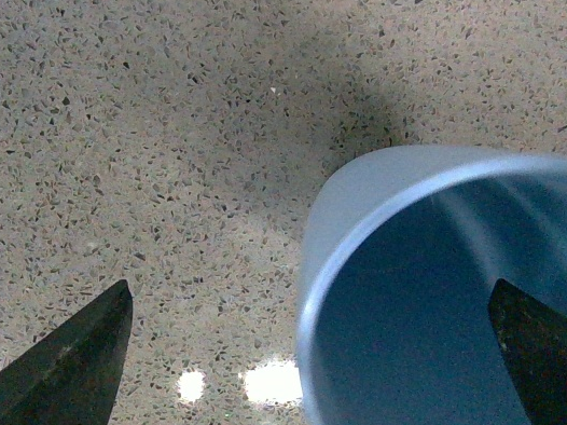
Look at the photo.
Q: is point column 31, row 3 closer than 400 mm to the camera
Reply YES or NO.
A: YES.
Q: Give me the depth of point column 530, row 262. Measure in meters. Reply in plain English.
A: Point column 530, row 262 is at a depth of 0.133 m.
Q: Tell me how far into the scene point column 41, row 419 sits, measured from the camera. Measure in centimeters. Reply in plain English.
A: The depth of point column 41, row 419 is 6.5 cm.
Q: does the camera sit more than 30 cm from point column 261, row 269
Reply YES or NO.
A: NO.
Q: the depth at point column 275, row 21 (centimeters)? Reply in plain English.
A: The camera is separated from point column 275, row 21 by 16.6 cm.
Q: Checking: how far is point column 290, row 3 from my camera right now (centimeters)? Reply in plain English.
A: Point column 290, row 3 is at a depth of 16.7 cm.
